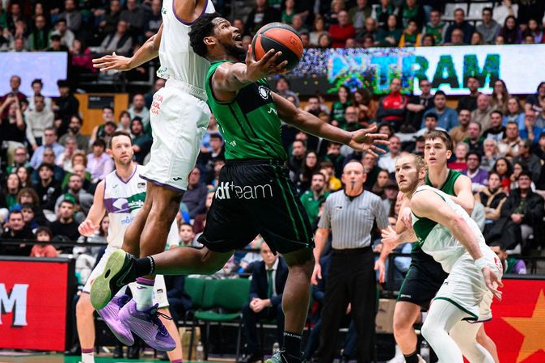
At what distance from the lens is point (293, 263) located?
826 cm

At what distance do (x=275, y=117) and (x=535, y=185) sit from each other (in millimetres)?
9052

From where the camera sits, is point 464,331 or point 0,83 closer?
point 464,331

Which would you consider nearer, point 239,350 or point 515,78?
point 239,350

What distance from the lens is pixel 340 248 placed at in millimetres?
13324

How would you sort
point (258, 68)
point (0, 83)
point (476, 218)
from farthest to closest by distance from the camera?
point (0, 83), point (476, 218), point (258, 68)

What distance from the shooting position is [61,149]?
66.6ft

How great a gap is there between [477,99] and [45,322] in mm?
7019

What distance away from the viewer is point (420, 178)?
9.50m

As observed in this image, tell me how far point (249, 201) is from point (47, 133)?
498 inches

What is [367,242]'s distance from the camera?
43.5 feet

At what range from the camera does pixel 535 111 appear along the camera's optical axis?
17.6 meters

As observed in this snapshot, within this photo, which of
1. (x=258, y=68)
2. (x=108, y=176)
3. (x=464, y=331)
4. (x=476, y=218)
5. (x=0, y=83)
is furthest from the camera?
(x=0, y=83)

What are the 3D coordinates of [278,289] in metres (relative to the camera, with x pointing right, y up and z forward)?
(0.07, -1.27, 14.57)

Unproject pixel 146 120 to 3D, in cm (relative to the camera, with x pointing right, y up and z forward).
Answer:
(-203, 99, 2003)

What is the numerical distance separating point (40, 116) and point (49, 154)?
79.7 inches

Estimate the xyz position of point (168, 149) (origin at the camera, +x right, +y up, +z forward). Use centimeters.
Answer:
(-74, 23, 885)

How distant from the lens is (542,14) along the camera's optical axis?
769 inches

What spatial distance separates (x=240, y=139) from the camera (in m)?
8.23

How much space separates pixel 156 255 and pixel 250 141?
38.5 inches

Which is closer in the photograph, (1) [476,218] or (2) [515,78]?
(1) [476,218]

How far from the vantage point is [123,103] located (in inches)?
845

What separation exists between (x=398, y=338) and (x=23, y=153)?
10888 millimetres
